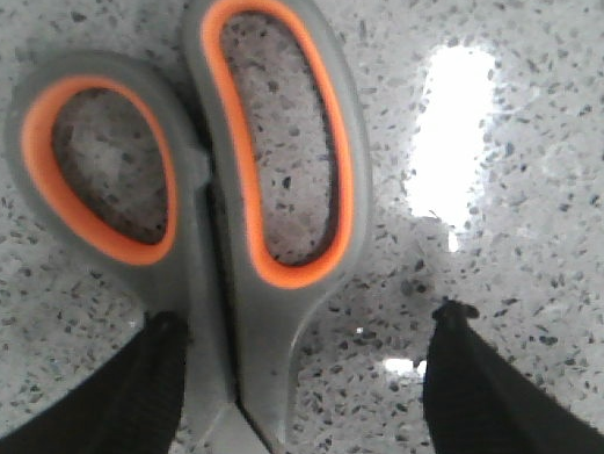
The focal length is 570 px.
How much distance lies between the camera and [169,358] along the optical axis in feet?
0.333

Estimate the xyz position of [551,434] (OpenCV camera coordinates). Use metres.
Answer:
(0.032, 0.027, 0.076)

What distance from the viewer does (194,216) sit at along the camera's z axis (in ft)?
0.416

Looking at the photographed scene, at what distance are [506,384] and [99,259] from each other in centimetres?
9.1

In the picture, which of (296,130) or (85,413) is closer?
(85,413)

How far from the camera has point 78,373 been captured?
144 mm

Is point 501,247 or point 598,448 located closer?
point 598,448

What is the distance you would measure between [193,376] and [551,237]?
3.50 inches

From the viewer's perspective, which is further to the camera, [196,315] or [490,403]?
[196,315]

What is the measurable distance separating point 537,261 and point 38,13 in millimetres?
128

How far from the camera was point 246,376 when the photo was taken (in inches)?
5.21

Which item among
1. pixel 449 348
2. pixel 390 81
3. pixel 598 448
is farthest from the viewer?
pixel 390 81

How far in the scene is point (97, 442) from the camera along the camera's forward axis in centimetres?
7.2

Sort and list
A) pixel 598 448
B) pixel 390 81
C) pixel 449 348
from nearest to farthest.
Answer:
pixel 598 448 → pixel 449 348 → pixel 390 81

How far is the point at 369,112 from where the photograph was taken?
0.130m

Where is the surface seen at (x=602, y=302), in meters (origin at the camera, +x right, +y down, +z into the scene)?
(0.071, 0.018, 0.137)

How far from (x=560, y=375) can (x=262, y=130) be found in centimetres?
9.2

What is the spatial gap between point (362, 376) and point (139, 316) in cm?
5.6

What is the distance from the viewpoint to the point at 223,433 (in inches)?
5.39

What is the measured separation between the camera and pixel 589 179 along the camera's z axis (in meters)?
0.131

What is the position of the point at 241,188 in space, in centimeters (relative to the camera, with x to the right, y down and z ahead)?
(-1.3, -0.9, 12.7)

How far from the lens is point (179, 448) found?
0.147 metres

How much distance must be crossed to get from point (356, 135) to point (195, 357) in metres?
0.062
